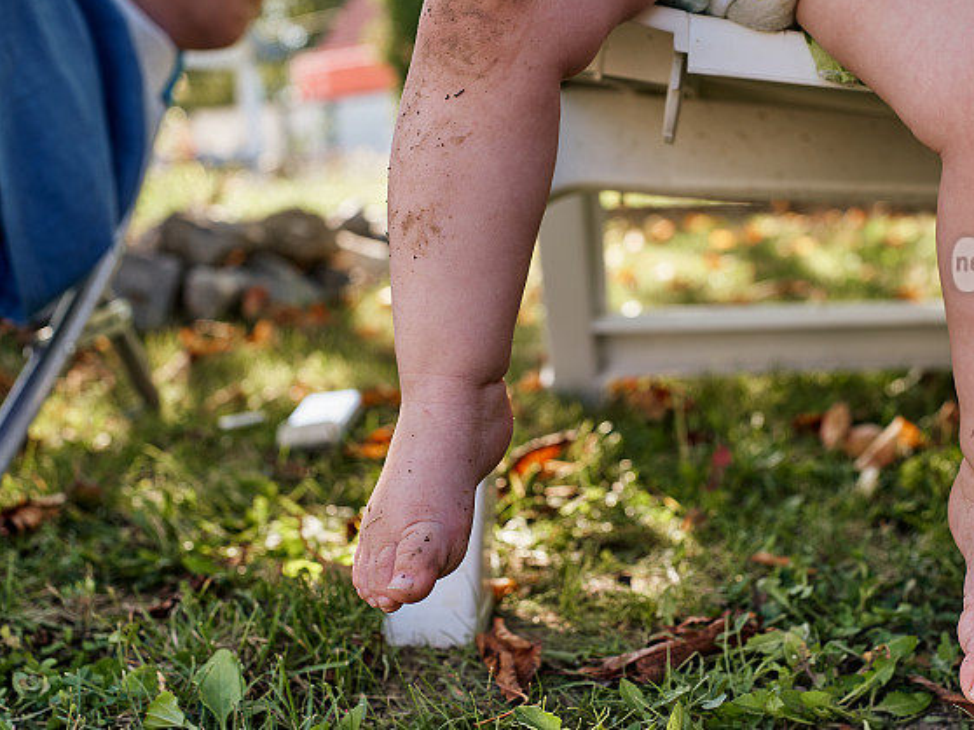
The longest side of the stone at pixel (201, 240) is approximately 0.23 m.
Along the camera's viewing axis, the stone at pixel (201, 240) is 4.47 m out.
